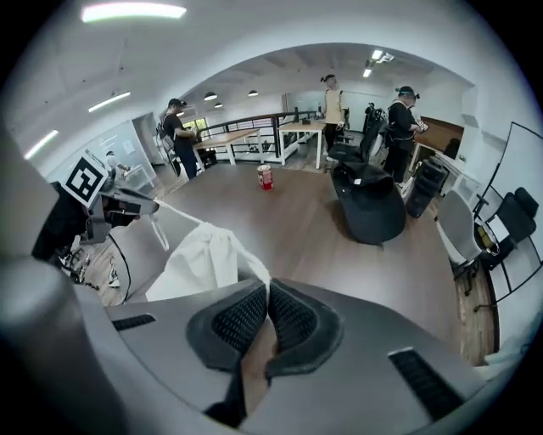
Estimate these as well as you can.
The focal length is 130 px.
sensor-to-pixel (344, 207) distance: 30.8 cm.
sensor-to-pixel (327, 218) distance: 34.5 cm.
sensor-to-pixel (277, 220) distance: 36.3 cm.
